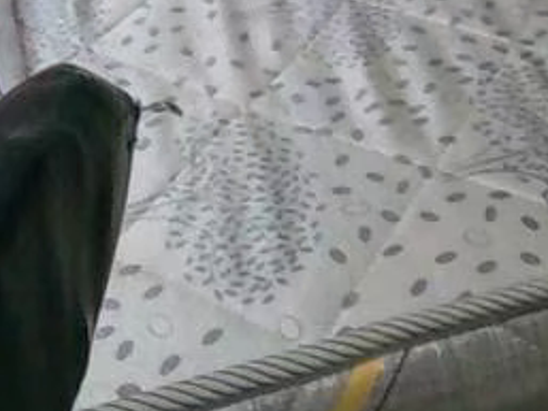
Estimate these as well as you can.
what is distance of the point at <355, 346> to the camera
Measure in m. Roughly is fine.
Roughly 0.33 m.
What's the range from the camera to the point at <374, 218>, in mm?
367 mm.
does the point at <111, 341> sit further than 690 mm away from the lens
Nope
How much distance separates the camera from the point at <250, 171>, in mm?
Somewhere near 388 mm.
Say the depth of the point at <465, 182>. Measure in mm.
376 mm or so.
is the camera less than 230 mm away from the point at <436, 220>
Nope
